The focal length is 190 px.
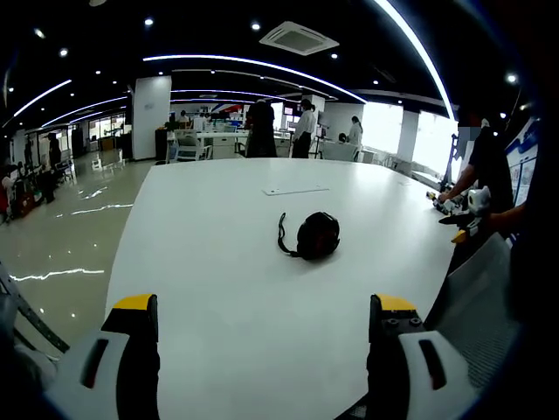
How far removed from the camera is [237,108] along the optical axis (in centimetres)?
584.5

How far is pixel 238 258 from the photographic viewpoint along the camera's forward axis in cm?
33.5

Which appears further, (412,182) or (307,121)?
(307,121)

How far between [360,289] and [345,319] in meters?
0.077

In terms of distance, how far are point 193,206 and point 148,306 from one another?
45.2 centimetres

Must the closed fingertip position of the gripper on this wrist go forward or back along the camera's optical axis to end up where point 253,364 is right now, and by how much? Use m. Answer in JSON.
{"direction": "forward", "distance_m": 0.048}

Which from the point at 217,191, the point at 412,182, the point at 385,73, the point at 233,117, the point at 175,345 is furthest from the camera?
the point at 233,117

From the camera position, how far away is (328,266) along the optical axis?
335 mm

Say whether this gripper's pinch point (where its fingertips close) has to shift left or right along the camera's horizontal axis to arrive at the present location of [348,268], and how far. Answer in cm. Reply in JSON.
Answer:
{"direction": "right", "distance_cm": 15.0}

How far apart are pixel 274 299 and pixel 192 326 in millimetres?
129

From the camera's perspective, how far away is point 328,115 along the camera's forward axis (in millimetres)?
6731

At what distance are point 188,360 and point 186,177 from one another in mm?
724

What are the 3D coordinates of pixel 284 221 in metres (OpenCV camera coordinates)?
(0.032, 0.023, 0.473)

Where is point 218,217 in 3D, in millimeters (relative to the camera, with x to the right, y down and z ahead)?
(-136, 12, 462)

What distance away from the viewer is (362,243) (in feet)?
1.352

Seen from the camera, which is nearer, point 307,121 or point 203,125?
point 307,121

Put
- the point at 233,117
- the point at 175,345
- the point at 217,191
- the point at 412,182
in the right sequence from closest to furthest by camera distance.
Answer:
the point at 175,345
the point at 217,191
the point at 412,182
the point at 233,117

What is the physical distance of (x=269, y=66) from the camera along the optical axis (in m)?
3.536

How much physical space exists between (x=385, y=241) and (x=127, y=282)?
597 mm

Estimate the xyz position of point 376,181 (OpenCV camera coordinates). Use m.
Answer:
(0.681, -0.205, 1.058)

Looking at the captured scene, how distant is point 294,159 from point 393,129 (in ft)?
17.825

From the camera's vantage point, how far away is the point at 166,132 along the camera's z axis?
158.89 inches

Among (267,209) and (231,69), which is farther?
(231,69)

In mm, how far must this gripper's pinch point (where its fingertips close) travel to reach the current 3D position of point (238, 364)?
134

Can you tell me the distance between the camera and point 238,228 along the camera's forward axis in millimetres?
423

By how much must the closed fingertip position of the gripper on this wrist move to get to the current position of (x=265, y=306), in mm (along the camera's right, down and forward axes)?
(-12, 79, 131)

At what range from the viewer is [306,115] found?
315.6 cm
